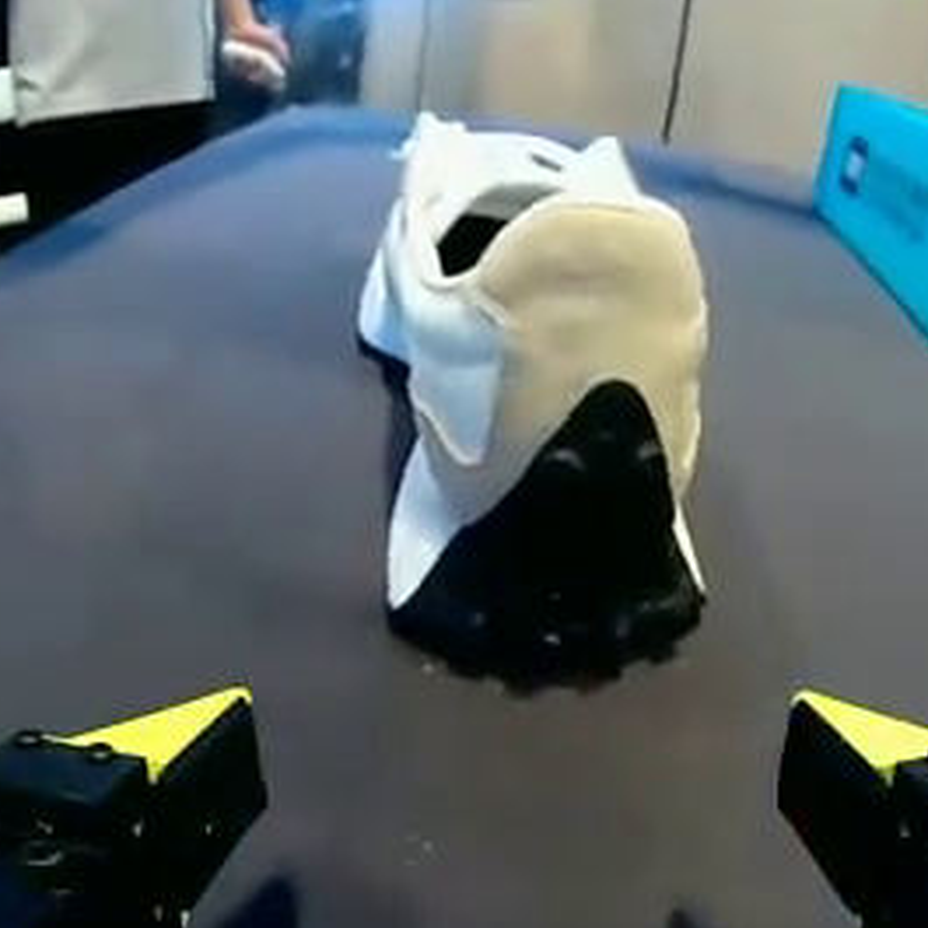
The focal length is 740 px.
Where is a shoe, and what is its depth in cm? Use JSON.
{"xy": [534, 302], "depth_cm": 15.3}
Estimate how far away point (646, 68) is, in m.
1.781
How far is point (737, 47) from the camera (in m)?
1.678
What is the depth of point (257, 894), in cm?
13.1
